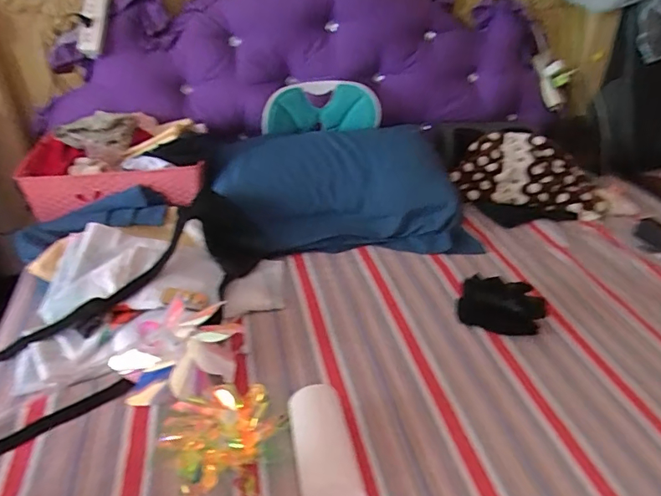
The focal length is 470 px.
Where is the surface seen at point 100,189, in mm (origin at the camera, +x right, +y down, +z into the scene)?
(-519, -133, 1087)

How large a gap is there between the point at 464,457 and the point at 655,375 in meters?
0.426

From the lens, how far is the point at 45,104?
129.6cm

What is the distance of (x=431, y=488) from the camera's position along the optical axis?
67.3cm

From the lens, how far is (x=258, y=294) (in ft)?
3.312

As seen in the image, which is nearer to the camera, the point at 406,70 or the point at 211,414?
the point at 211,414

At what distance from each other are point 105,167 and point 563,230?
1.172 meters

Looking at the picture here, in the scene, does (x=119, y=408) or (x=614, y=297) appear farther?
(x=614, y=297)

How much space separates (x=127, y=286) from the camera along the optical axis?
950 millimetres

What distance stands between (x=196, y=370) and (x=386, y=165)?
715mm

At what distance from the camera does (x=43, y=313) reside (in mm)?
913

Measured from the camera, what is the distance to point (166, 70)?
128.2cm

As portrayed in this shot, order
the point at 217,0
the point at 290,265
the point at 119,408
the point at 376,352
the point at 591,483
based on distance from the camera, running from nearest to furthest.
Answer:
the point at 591,483 → the point at 119,408 → the point at 376,352 → the point at 290,265 → the point at 217,0

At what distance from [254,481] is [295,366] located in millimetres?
227

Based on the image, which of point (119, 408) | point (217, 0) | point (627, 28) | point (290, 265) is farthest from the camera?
point (627, 28)

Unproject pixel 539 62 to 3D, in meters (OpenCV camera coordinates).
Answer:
(0.705, -0.627, 1.568)

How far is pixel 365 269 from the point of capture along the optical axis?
1094 millimetres

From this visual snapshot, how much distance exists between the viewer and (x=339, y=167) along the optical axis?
4.043 ft

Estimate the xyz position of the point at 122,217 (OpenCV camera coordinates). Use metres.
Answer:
(-0.478, -0.069, 1.103)

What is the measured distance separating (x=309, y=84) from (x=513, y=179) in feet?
2.116

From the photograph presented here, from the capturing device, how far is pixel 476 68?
150.2cm

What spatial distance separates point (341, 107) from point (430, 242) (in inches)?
19.18
